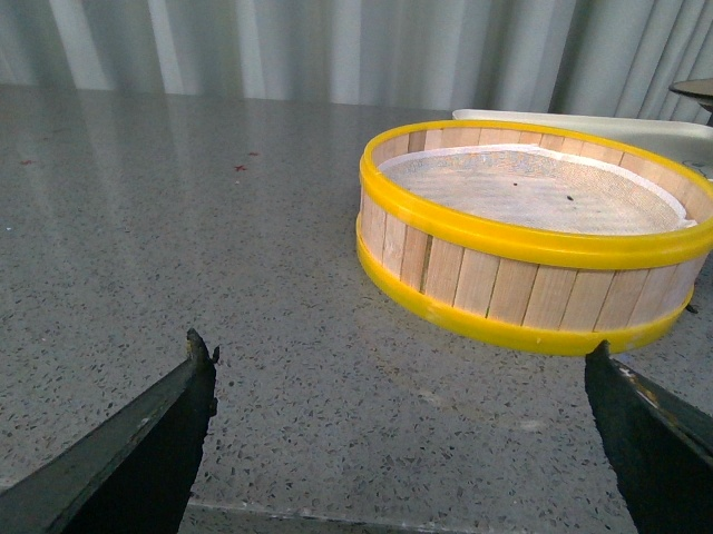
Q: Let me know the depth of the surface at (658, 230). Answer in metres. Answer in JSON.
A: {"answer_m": 0.290}
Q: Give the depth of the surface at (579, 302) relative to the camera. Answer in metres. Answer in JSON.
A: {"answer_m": 0.209}
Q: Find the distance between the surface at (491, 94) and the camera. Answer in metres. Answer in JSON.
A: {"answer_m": 0.735}
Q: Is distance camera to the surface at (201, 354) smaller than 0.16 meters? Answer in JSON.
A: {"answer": true}
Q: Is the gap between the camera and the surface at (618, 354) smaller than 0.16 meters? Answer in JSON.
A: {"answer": false}
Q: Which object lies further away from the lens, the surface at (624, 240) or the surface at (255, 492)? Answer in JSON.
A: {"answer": "surface at (624, 240)"}
